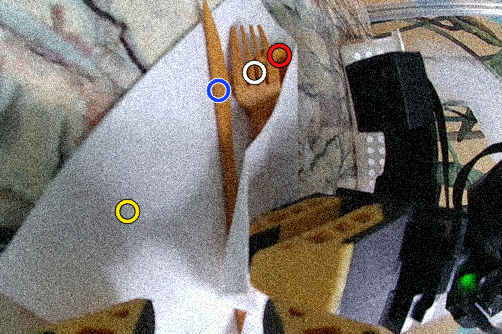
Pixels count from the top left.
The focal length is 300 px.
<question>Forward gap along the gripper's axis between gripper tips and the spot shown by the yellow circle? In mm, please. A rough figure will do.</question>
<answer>About 23 mm</answer>
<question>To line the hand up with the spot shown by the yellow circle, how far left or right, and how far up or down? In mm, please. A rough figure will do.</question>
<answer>Left by 23 mm, up by 21 mm</answer>
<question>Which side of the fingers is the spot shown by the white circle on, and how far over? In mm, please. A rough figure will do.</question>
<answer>Right by 32 mm</answer>
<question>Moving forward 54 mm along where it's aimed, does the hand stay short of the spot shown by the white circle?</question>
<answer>Yep</answer>
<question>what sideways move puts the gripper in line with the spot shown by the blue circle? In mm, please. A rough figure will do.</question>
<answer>Right by 12 mm</answer>
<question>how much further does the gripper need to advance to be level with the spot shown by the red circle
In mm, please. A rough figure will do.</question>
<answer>About 101 mm</answer>
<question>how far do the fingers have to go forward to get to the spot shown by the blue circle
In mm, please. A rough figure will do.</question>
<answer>About 75 mm</answer>
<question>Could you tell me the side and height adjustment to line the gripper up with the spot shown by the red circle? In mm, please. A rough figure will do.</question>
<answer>Right by 47 mm, up by 64 mm</answer>
